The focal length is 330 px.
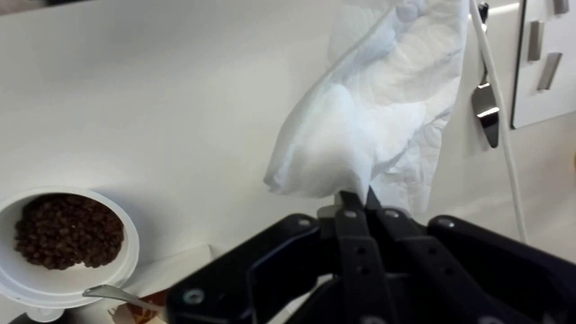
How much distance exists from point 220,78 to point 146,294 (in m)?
0.291

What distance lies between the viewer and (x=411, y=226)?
4.73 inches

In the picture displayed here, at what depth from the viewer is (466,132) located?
545 millimetres

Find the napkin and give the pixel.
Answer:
(359,131)

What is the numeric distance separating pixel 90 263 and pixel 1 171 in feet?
0.469

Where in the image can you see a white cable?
[502,122]

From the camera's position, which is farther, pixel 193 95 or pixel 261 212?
pixel 261 212

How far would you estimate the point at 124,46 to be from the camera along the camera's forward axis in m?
0.360

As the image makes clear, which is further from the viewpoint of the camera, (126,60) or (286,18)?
(286,18)

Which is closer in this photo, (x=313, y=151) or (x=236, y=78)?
(x=313, y=151)

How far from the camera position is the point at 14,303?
42.0 cm

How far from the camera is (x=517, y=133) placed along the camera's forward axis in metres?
0.578

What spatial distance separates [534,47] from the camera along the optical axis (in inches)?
19.93

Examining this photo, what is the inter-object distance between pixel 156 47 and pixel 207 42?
5.6 centimetres

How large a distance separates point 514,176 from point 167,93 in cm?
60.4

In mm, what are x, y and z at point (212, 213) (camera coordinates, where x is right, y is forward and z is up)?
(-106, 457, -69)

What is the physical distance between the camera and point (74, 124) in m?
0.372

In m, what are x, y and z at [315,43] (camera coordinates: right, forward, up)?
(0.033, 0.421, 0.153)

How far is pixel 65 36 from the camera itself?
342mm
